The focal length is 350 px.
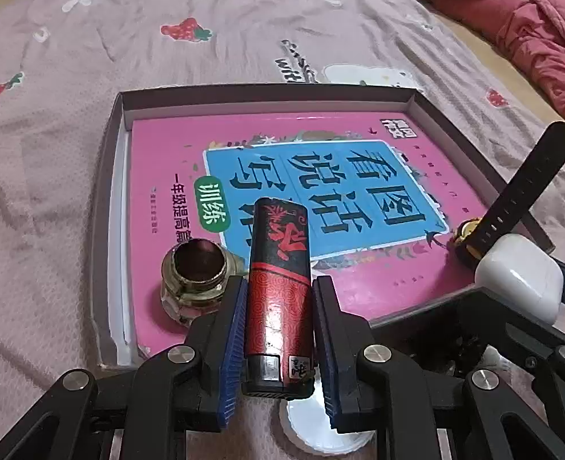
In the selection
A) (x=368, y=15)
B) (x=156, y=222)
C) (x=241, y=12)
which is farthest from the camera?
(x=368, y=15)

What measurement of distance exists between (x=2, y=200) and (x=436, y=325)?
301 mm

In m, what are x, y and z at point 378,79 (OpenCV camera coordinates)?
(0.127, -0.196, 0.422)

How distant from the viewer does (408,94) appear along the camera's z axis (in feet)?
1.137

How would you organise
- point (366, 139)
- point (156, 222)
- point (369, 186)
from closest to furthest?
1. point (156, 222)
2. point (369, 186)
3. point (366, 139)

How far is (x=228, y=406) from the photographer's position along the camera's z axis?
77mm

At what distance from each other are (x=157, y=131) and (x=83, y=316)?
167 mm

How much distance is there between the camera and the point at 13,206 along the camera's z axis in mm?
197

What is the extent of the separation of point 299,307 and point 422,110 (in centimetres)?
30.6

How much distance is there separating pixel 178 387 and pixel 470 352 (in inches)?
6.97

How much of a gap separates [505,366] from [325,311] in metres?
0.173

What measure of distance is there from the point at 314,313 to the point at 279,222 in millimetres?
42

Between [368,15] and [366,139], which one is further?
[368,15]

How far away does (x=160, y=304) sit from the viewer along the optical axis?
0.181m

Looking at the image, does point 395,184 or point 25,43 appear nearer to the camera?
point 395,184

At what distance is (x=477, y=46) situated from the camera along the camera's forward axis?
698mm

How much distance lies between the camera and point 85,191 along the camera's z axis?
8.64 inches

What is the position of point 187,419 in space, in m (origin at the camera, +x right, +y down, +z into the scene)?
(-0.022, 0.044, 0.071)

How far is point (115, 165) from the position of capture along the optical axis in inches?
9.00

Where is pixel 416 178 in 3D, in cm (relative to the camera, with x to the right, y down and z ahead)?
(11.7, -4.3, 28.8)

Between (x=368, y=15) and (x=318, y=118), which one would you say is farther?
(x=368, y=15)

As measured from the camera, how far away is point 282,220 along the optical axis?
13.9 centimetres

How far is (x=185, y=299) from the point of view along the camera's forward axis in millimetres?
161
